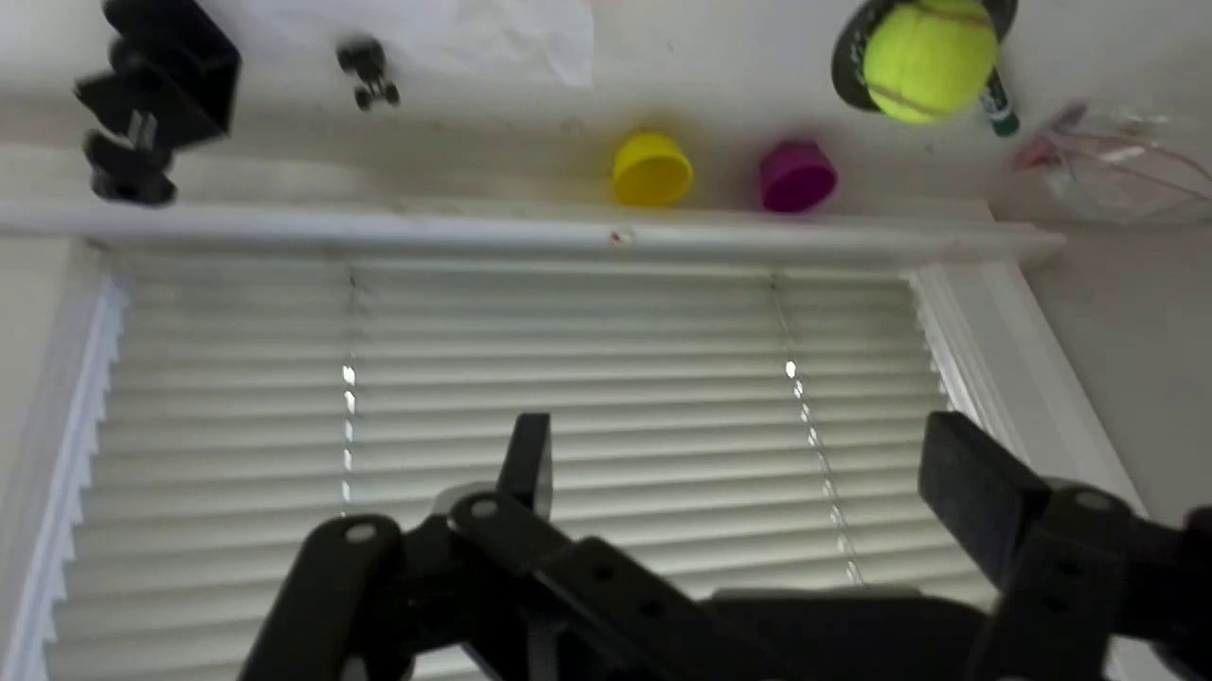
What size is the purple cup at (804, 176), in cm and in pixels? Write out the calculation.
Real size ≈ 6.2 cm
Endpoints: (757, 176), (838, 176)
Apparent size = 838 - 757 = 81 px
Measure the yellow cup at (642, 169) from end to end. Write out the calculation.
Real size ≈ 6.0 cm
Endpoints: (612, 169), (692, 169)
Apparent size = 692 - 612 = 80 px
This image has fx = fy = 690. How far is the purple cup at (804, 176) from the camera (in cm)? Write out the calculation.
Distance = focal length × real size / apparent size = 690 × 6.2 / 81 = 52.8 cm
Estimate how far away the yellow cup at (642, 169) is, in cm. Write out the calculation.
Distance = focal length × real size / apparent size = 690 × 6.0 / 80 = 51.8 cm
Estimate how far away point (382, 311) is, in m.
0.52
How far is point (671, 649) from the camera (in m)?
0.08
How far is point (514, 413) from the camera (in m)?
0.49
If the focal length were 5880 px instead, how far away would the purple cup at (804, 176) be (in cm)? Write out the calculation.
Distance = focal length × real size / apparent size = 5880 × 6.2 / 81 = 450.1 cm
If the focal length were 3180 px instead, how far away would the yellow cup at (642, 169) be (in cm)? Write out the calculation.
Distance = focal length × real size / apparent size = 3180 × 6.0 / 80 = 238.5 cm
